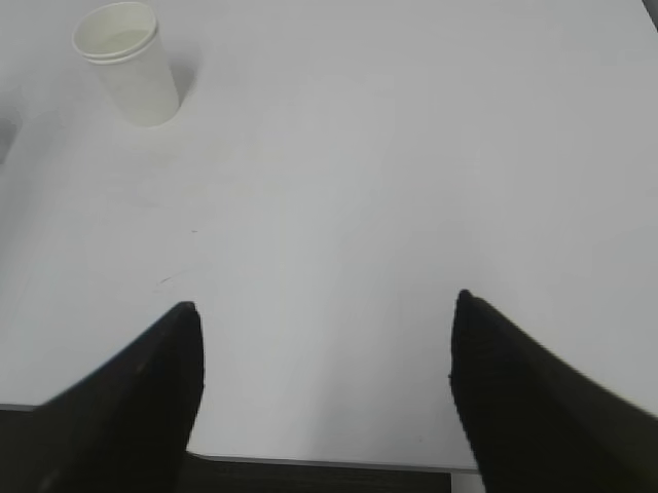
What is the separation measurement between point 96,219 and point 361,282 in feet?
0.745

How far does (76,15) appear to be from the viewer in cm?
59.2

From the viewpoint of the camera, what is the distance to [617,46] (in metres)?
0.502

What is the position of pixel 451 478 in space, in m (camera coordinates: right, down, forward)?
(0.072, 0.151, 0.306)

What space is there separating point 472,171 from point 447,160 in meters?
0.023

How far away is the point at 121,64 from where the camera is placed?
415 mm

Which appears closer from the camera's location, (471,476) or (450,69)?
(471,476)

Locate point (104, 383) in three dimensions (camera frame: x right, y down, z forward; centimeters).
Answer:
(-3.7, 2.5, 8.3)

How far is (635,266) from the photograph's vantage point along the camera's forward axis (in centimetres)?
36.4

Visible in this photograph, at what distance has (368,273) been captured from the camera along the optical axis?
374mm

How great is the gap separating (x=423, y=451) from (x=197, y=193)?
266 mm

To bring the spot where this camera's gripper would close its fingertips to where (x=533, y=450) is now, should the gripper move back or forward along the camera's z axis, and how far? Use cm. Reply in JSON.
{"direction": "back", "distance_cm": 4.0}

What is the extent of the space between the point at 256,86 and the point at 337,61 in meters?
0.088

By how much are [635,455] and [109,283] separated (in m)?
0.381

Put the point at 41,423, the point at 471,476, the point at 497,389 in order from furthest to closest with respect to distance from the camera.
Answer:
1. the point at 471,476
2. the point at 497,389
3. the point at 41,423

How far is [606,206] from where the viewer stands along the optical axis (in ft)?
1.294

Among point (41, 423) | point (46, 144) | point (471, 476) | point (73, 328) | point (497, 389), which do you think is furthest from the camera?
point (46, 144)

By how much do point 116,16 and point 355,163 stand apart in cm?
24.1

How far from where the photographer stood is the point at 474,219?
396mm

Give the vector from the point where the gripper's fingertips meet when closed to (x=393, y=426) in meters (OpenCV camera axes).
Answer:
(0.039, 0.097, 0.190)

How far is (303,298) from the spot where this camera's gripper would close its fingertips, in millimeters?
247

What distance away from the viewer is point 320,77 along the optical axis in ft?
1.657

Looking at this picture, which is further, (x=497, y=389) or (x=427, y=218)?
(x=427, y=218)

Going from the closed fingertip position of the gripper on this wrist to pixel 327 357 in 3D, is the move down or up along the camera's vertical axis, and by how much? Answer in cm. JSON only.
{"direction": "down", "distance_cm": 6.2}

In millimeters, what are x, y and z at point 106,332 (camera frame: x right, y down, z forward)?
(-160, 74, 360)

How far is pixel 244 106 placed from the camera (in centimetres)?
48.7

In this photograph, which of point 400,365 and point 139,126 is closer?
point 400,365
